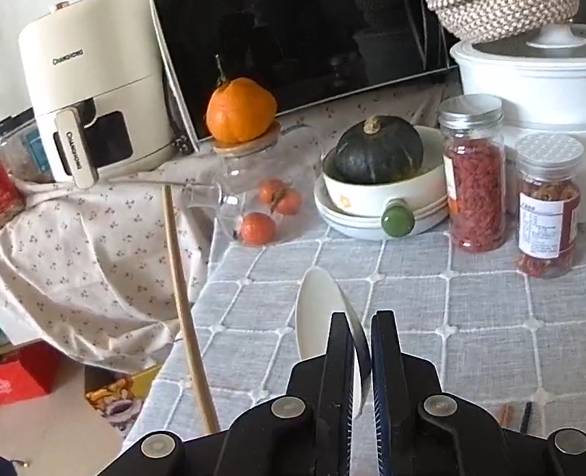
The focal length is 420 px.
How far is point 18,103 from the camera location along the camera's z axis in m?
0.76

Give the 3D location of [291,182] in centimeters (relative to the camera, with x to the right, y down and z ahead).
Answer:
(-0.2, -7.1, 53.9)

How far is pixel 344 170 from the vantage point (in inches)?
17.55

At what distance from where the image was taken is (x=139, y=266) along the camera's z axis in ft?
2.04

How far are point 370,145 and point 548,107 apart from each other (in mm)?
187

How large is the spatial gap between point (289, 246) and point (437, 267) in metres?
0.18

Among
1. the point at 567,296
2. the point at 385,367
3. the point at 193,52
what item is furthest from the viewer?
the point at 193,52

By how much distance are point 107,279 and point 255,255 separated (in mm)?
270

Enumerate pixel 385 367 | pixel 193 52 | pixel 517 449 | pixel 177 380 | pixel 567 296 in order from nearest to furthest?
pixel 517 449, pixel 385 367, pixel 567 296, pixel 177 380, pixel 193 52

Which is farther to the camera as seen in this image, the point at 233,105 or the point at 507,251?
the point at 233,105

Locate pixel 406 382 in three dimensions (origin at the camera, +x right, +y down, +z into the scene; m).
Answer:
(0.025, 0.033, 0.089)

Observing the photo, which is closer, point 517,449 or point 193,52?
point 517,449

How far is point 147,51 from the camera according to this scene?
57.6 cm

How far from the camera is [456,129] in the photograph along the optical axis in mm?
327

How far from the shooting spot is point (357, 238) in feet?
1.50

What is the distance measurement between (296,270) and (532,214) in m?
0.25

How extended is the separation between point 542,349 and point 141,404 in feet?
2.10

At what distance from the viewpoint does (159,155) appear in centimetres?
62.7

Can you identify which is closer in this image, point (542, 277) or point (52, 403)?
point (542, 277)

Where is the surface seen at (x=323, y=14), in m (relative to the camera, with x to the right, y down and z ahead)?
(0.031, -0.289, 0.493)

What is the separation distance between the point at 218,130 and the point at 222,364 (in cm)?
24.5

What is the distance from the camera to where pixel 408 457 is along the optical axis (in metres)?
0.07

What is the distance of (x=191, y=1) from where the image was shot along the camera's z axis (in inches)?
17.98
